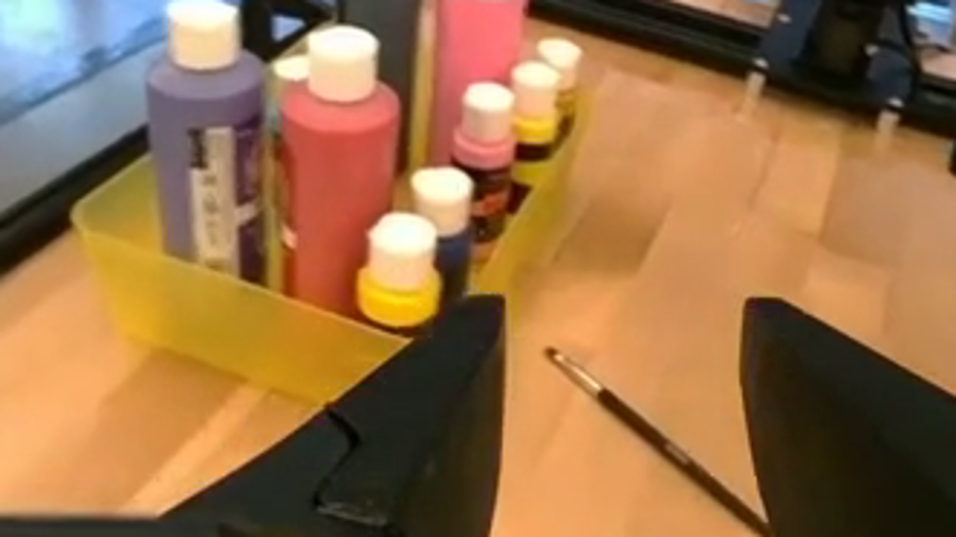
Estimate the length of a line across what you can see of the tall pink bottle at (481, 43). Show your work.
True span ≈ 4.7 cm
Endpoints: (433, 41), (517, 46)
Apparent span = √((517 - 433)² + (46 - 41)²) = 84 px
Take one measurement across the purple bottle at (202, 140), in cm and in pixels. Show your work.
True span ≈ 4.4 cm
Endpoints: (151, 140), (258, 140)
Apparent span = 258 - 151 = 107 px
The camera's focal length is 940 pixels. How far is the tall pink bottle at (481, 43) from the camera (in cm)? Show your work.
Depth = focal length · true span / apparent span = 940 · 4.7 / 84 = 52.6 cm
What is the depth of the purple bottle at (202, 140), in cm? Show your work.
Depth = focal length · true span / apparent span = 940 · 4.4 / 107 = 38.7 cm
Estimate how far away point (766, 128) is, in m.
0.708
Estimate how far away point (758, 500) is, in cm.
41.8
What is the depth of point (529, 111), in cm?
51.6
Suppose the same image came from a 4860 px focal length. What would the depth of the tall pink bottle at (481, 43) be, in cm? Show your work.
Depth = focal length · true span / apparent span = 4860 · 4.7 / 84 = 271.9 cm
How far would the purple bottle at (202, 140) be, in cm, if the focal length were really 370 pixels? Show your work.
Depth = focal length · true span / apparent span = 370 · 4.4 / 107 = 15.2 cm
